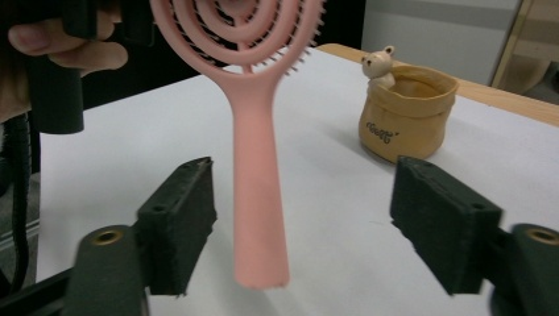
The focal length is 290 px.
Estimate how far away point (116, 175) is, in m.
0.328
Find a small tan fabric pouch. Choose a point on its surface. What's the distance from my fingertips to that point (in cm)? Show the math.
Where the fingertips would meet: pixel (301, 174), depth ≈ 11.2 cm
Small tan fabric pouch: pixel (406, 112), depth ≈ 25.0 cm
Forward = object depth - fingertip depth = 25.0 - 11.2 = 13.8 cm
Right of the fingertips ≈ 10.3 cm
Down from the fingertips ≈ -4.6 cm
Total distance = sqrt(forward^2 + right^2 + down^2) = sqrt(13.8^2 + 10.3^2 + (-4.6)^2) = 17.8 cm
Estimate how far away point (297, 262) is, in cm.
21.8
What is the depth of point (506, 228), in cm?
21.9
